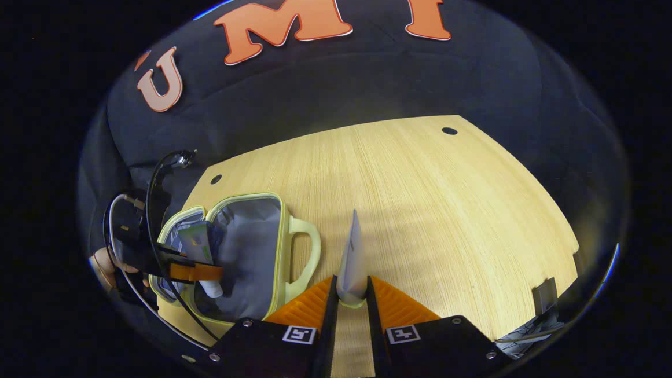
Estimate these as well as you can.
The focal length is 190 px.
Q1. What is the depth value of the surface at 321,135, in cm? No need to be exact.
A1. 65 cm

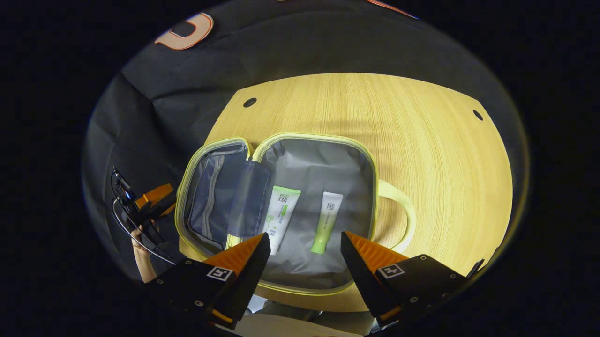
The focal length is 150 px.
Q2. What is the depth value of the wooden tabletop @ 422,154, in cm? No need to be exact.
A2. 27 cm

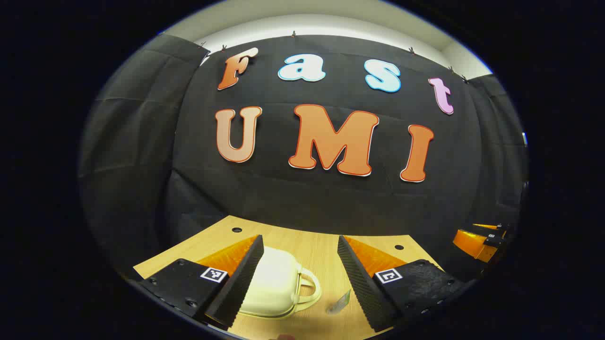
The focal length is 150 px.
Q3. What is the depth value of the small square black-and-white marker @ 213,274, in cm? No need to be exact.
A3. 6 cm

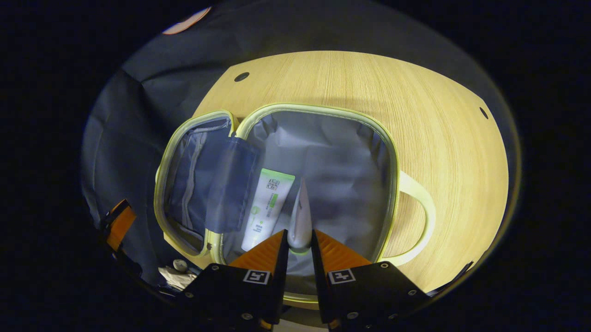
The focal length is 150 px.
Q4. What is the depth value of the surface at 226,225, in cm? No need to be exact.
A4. 19 cm

